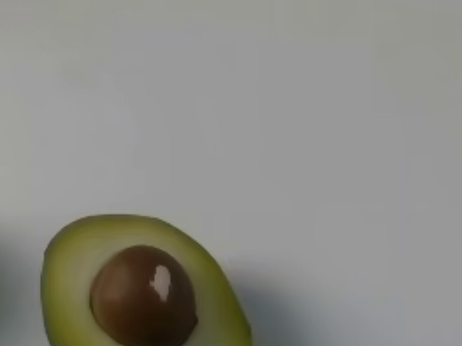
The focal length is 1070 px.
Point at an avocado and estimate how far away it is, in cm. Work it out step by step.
Location: (146, 329)
Edges: (47, 328), (247, 322)
Size in the image = √((247 - 47)² + (328 - 322)²) = 200 px
True size ≈ 6.8 cm
Distance = focal length · true size / size in the image = 1070 · 6.8 / 200 = 36.4 cm
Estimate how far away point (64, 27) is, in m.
0.50
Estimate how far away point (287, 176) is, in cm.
44.4
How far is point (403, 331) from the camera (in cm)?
39.8
